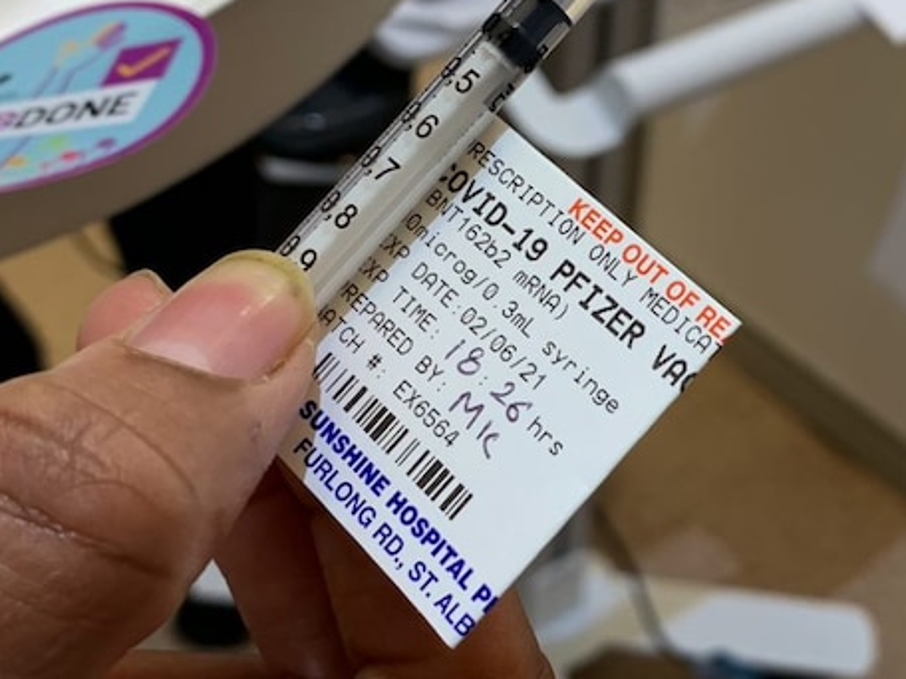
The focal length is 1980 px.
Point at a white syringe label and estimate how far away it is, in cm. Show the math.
Pixel: (491, 376)
Endpoints: (380, 566), (591, 197)
Size in the image = sqrt((591 - 380)^2 + (566 - 197)^2) = 425 px
Real size: about 3.9 cm
Distance from the camera = focal length * real size / size in the image = 1980 * 3.9 / 425 = 18.2 cm
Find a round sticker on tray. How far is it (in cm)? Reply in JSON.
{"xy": [38, 108], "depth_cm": 23.9}
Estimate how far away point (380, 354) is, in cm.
18.3
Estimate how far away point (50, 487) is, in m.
0.167
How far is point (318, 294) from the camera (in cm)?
18.6
